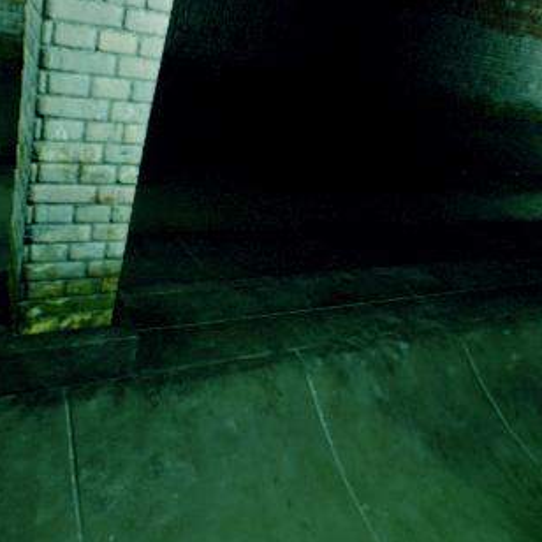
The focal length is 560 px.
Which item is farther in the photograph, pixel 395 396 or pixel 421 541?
pixel 395 396

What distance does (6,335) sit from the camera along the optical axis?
255 cm

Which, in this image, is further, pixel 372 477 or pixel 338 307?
pixel 338 307

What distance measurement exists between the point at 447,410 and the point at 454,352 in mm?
424

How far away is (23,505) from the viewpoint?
2.42 metres

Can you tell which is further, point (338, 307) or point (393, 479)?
point (338, 307)

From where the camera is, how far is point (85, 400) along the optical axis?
2682mm

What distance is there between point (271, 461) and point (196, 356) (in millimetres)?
633

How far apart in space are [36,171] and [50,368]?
3.02 ft

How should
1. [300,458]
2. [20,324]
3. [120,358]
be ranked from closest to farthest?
[20,324], [120,358], [300,458]

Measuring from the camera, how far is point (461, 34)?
9.15 meters

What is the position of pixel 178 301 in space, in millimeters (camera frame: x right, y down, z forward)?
(-552, 153, 3464)

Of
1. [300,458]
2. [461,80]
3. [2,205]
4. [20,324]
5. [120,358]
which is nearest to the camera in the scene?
[20,324]

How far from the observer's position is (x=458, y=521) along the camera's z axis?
3066 millimetres

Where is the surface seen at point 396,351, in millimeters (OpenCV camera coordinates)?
(774, 455, 3607)

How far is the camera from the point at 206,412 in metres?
2.91

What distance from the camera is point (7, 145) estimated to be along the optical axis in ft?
18.5

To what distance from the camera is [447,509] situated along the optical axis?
3099 millimetres

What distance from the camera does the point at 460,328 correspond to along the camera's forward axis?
3.97 m

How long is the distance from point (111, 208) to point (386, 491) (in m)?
1.95

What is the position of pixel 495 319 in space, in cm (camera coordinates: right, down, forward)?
(162, 31, 419)

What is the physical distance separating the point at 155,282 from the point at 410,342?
1.68 metres

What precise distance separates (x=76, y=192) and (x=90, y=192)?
0.19 feet
